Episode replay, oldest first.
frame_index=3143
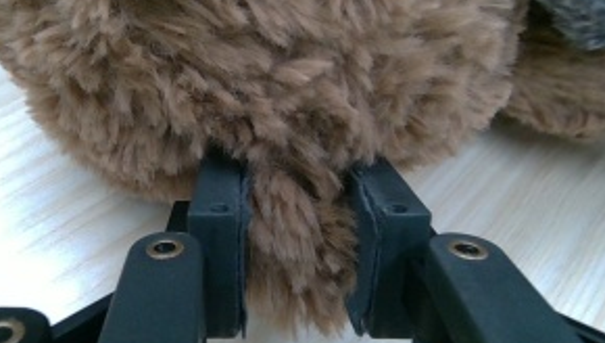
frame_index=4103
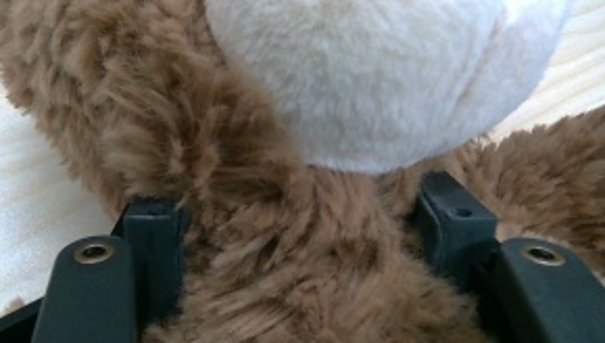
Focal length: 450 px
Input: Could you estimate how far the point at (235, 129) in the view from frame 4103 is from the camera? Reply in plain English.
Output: The depth is 7.8 cm.
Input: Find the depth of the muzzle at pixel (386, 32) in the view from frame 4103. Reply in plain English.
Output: About 7.1 cm.
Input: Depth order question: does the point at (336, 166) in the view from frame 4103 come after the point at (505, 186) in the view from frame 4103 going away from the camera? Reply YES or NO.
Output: NO.
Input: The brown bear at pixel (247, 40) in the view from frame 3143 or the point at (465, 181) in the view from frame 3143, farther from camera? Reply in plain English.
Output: The point at (465, 181) in the view from frame 3143, by depth.
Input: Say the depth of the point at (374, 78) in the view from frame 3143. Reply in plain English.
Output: Approximately 8.9 cm.
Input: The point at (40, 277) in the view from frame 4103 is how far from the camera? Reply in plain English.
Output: 12.8 cm or so.
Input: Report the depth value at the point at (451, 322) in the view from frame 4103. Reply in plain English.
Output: Roughly 8.0 cm from the viewpoint.
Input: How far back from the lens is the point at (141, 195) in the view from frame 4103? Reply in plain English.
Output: Close to 8.3 cm.
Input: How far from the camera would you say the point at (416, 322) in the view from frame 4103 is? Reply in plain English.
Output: 7.9 cm, roughly.
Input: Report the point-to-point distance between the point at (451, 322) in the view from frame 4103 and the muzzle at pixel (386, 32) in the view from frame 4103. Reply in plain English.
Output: That's roughly 4.9 cm.
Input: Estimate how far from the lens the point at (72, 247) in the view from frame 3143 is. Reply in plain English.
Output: It's about 12.5 cm away.
